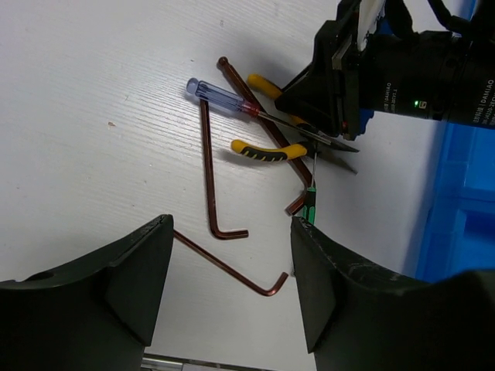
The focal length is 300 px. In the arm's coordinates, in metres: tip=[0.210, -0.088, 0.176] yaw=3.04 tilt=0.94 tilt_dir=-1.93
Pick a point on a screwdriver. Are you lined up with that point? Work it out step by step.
Screwdriver: pixel (206, 92)
Where the gripper would land if lowered straight down: (185, 206)
Error right in the picture ~ 0.018 m
Error up in the picture ~ 0.111 m
Picture right, in the arm's axes = (cos(yaw), sin(yaw)) = (cos(3.04), sin(3.04)) = (-0.995, 0.101)
Picture up, in the arm's axes = (-sin(yaw), cos(yaw)) = (-0.101, -0.995)
Move = error right * picture right + error up * picture up = 0.018 * (-0.995, 0.101) + 0.111 * (-0.101, -0.995) = (-0.029, -0.109) m
Target = tip + move = (0.210, -0.088) + (-0.029, -0.109) = (0.181, -0.197) m
Distance to move = sqrt((-0.029)**2 + (-0.109)**2) = 0.113 m
Lined up (within 0.02 m)? 0.113 >= 0.02, so no
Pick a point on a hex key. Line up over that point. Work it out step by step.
Hex key: pixel (267, 293)
Where the gripper would land if lowered straight down: (185, 206)
Error right in the picture ~ 0.088 m
Error up in the picture ~ -0.096 m
Picture right, in the arm's axes = (cos(yaw), sin(yaw)) = (cos(3.04), sin(3.04)) = (-0.995, 0.101)
Picture up, in the arm's axes = (-sin(yaw), cos(yaw)) = (-0.101, -0.995)
Move = error right * picture right + error up * picture up = 0.088 * (-0.995, 0.101) + (-0.096) * (-0.101, -0.995) = (-0.078, 0.104) m
Target = tip + move = (0.210, -0.088) + (-0.078, 0.104) = (0.132, 0.016) m
Distance to move = sqrt((-0.078)**2 + 0.104**2) = 0.130 m
Lined up already (within 0.02 m)? 0.130 >= 0.02, so no
